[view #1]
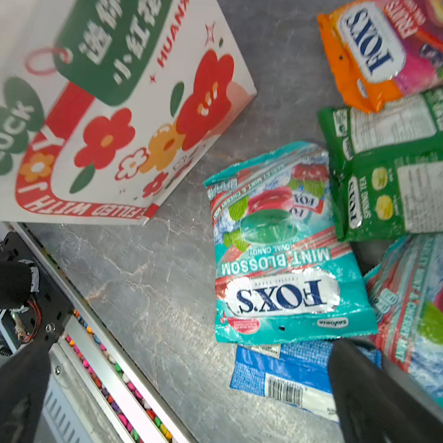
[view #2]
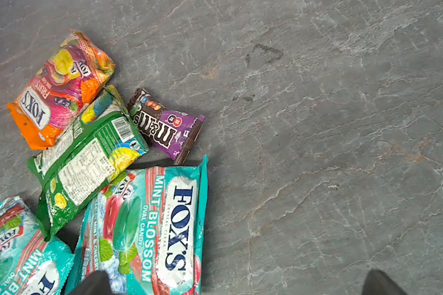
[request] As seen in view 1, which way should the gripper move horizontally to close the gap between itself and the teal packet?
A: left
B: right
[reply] B
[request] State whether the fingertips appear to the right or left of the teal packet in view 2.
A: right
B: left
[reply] A
